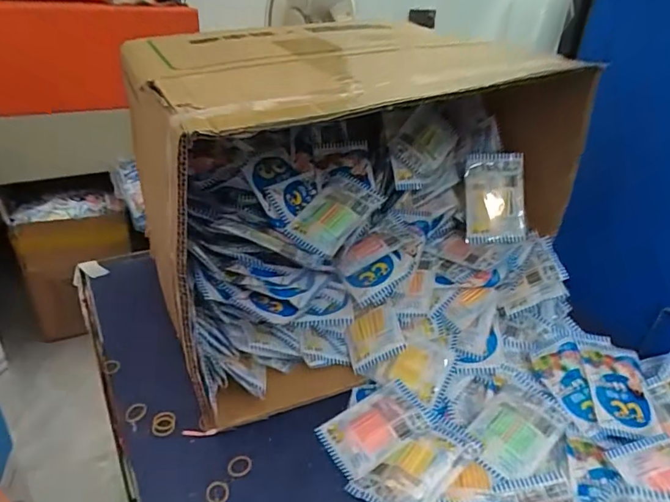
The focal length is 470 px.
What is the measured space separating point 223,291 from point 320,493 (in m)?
0.217

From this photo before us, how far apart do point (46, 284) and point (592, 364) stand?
1.319 meters

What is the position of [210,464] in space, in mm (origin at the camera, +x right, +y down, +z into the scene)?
(-113, 194, 429)

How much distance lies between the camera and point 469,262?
1.713ft

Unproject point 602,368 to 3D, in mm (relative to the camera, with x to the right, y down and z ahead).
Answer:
(275, 121, 484)

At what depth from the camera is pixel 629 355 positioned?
1.644 feet

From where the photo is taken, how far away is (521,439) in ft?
1.456

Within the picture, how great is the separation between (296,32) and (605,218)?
0.548m

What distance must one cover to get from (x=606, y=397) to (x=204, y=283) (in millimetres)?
417

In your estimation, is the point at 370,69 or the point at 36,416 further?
the point at 36,416

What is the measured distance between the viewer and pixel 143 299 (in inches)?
26.09

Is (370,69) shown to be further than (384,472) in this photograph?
Yes

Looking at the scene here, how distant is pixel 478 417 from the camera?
18.45 inches

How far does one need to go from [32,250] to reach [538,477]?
132.2 cm

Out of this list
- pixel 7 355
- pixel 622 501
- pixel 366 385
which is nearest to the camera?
pixel 622 501

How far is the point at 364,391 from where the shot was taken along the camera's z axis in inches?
20.05

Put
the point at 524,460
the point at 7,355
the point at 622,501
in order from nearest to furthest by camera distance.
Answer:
the point at 622,501 → the point at 524,460 → the point at 7,355

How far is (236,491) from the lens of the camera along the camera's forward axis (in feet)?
1.354

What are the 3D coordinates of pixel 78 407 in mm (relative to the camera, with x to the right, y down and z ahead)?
(-650, 397, 1195)

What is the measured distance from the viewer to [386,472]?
1.388 ft

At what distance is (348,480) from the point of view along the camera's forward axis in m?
0.426

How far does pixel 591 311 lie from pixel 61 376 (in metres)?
1.278

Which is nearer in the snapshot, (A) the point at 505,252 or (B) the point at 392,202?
(A) the point at 505,252
